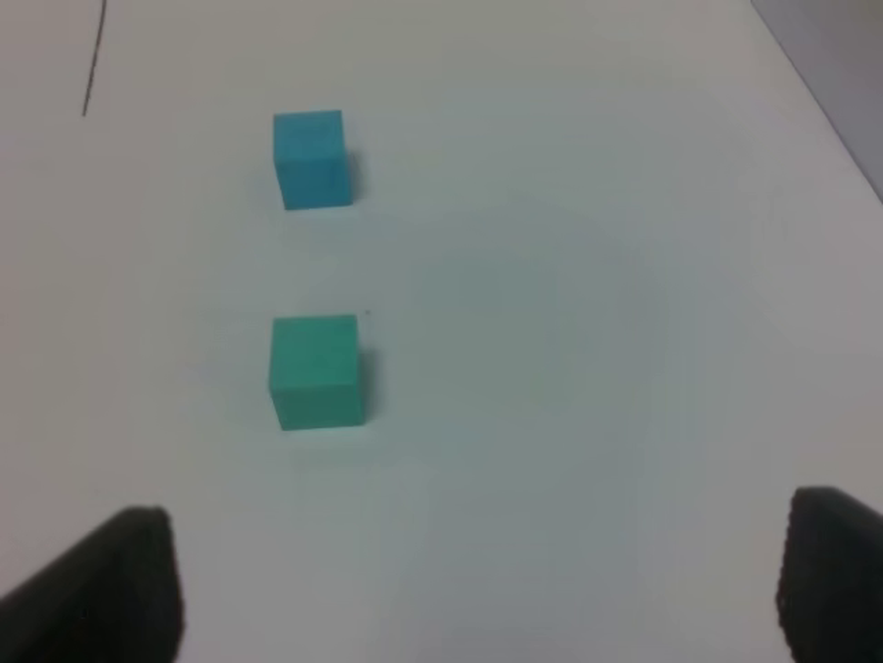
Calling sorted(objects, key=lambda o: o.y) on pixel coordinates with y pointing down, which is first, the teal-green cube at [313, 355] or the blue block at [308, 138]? The blue block.
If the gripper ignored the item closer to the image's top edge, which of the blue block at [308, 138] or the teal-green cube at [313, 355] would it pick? The teal-green cube.
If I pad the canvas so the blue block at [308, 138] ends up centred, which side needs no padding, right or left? Right.
